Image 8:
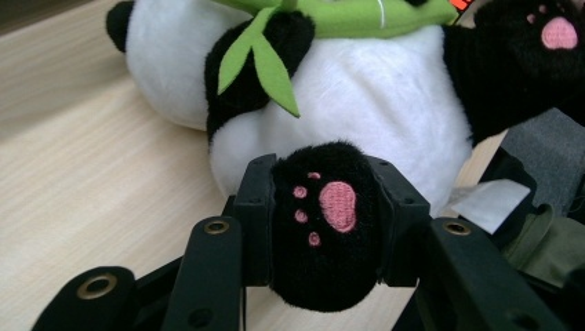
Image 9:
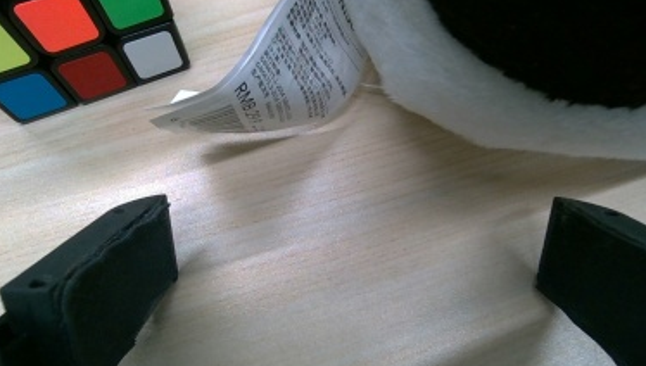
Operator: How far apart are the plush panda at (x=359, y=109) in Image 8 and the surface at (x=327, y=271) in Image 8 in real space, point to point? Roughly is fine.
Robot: Around 7 cm
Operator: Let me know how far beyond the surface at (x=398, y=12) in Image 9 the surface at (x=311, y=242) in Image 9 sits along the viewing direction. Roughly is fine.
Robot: Around 3 cm
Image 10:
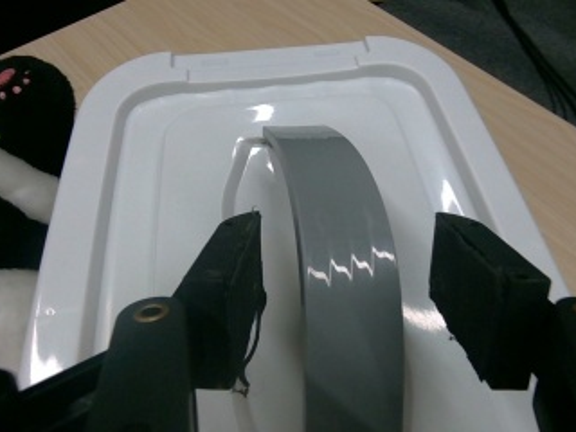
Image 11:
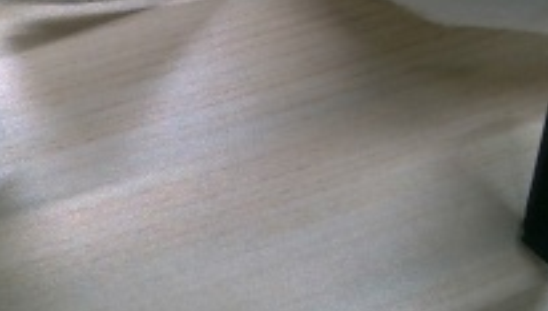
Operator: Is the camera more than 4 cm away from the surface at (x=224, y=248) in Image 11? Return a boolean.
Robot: True
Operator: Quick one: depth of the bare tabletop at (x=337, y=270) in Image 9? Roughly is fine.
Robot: Around 10 cm
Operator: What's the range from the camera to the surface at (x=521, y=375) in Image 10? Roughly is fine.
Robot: Around 7 cm
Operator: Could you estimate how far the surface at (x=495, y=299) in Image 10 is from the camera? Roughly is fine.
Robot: Around 7 cm
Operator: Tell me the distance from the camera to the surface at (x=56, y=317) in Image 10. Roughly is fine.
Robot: Around 17 cm
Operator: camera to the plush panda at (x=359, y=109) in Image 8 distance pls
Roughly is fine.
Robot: Around 12 cm
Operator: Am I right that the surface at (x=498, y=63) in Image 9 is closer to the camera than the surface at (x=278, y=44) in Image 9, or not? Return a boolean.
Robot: True
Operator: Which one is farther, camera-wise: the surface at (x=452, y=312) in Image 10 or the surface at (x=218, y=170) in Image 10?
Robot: The surface at (x=218, y=170) in Image 10
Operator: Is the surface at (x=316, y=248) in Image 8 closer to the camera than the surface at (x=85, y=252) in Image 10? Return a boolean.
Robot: True
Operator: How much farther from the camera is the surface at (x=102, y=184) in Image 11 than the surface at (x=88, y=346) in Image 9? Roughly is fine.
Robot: 4 cm
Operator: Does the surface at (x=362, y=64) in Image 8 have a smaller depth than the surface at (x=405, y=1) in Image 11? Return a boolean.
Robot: False
